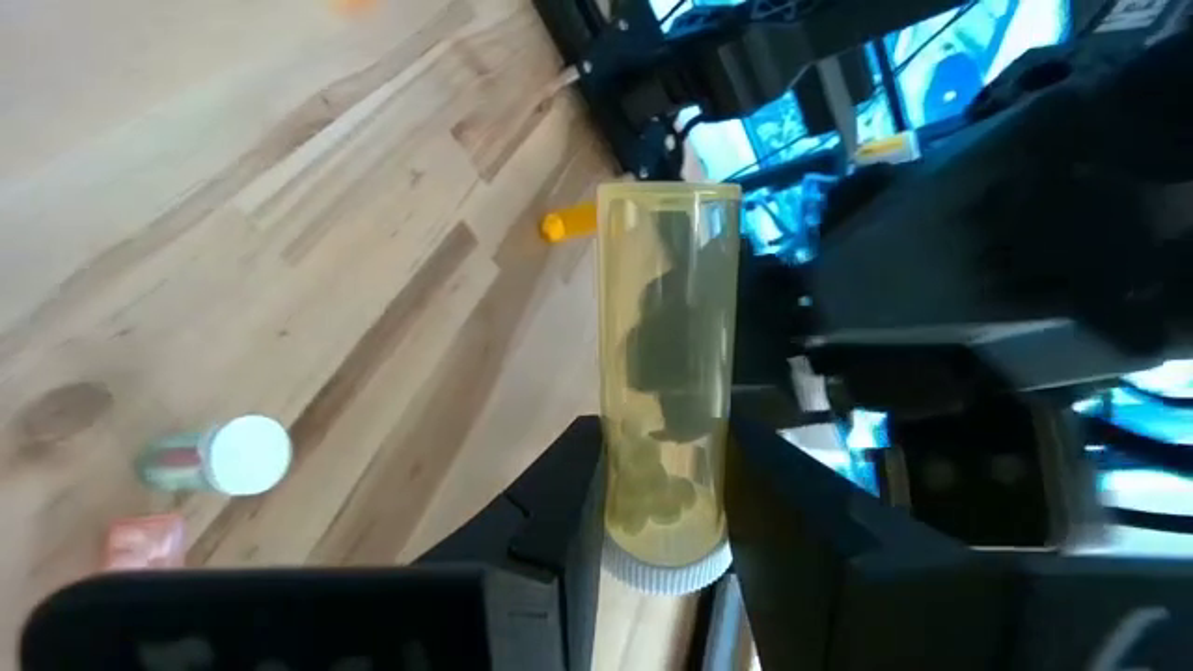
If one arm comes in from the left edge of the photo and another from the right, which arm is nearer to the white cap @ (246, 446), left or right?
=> Left.
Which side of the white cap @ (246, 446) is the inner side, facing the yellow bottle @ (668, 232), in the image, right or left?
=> Right.
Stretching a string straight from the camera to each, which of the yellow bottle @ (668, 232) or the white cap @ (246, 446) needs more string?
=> The white cap.
